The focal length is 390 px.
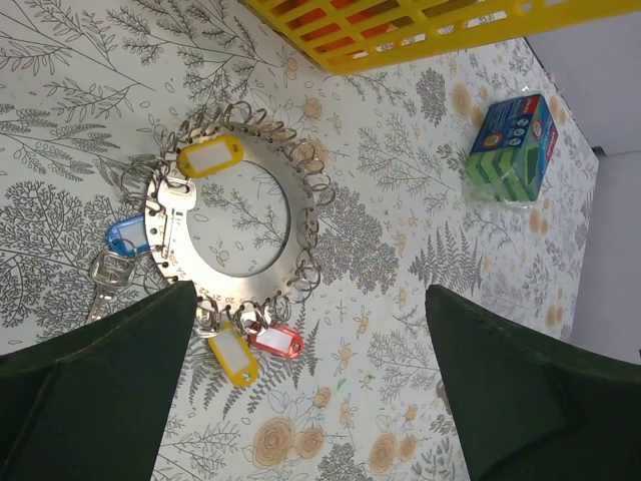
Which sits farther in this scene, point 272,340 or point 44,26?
point 272,340

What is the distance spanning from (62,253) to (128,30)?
14.1 cm

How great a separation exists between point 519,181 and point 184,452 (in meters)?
0.431

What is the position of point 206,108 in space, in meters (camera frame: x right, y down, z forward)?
(-0.074, -0.094, 0.273)

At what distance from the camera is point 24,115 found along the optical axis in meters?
0.209

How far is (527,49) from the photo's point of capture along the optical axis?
586 millimetres

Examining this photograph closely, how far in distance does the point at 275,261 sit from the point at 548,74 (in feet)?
2.078

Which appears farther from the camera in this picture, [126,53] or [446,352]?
[126,53]

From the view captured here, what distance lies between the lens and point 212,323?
279mm

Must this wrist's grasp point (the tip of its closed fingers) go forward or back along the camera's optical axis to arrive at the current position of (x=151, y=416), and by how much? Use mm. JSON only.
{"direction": "back", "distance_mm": 38}

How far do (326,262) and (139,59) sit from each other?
206 millimetres

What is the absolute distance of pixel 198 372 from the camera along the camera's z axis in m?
0.276

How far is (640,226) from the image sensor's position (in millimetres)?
749

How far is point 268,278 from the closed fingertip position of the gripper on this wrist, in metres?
0.162

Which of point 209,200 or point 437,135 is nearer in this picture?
point 209,200

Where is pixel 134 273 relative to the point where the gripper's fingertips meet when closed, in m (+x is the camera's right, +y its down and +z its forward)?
(-0.111, 0.000, 0.097)

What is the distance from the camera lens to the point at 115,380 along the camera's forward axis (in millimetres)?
91

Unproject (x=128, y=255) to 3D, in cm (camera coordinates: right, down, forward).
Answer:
(-11.5, 0.7, 24.4)

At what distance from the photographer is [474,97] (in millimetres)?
494

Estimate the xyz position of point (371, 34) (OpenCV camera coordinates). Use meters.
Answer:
(0.040, -0.143, 0.267)

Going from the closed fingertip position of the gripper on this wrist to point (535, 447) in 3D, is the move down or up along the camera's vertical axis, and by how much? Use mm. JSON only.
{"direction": "down", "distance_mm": 22}

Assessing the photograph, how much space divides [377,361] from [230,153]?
24.7cm

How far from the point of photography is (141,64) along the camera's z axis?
24.5 centimetres

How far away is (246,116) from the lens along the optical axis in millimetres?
293

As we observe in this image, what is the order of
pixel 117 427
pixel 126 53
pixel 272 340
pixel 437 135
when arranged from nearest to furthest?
pixel 117 427 → pixel 126 53 → pixel 272 340 → pixel 437 135

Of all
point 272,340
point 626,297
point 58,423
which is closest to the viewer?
point 58,423

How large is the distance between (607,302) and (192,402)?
0.799 metres
